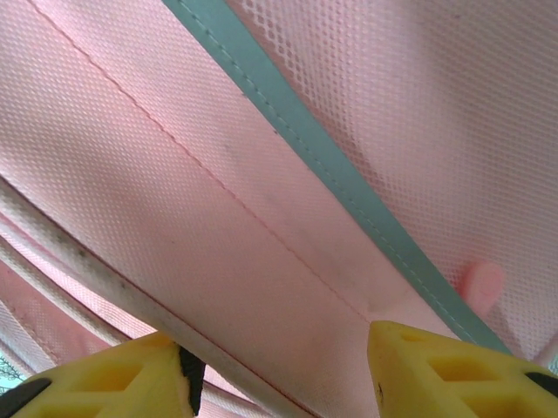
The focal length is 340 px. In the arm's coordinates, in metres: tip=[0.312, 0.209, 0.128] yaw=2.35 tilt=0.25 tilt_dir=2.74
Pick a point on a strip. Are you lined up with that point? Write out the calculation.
Strip: pixel (210, 19)
Spot straight below the gripper: (285, 338)
Gap right in the picture ≈ -0.014 m
Gap up in the picture ≈ 0.078 m
Picture right, in the arm's axes = (cos(yaw), sin(yaw)) = (cos(2.35), sin(2.35)) = (-0.703, 0.711)
Picture up, in the arm's axes = (-sin(yaw), cos(yaw)) = (-0.711, -0.703)
Move = gap right * picture right + gap up * picture up = -0.014 * (-0.703, 0.711) + 0.078 * (-0.711, -0.703) = (-0.046, -0.065) m
Target = tip + move = (0.312, 0.209) + (-0.046, -0.065) = (0.266, 0.144) m
Length of the move = sqrt((-0.046)^2 + (-0.065)^2) = 0.080 m
Lined up (within 0.02 m)? 0.080 >= 0.02, so no
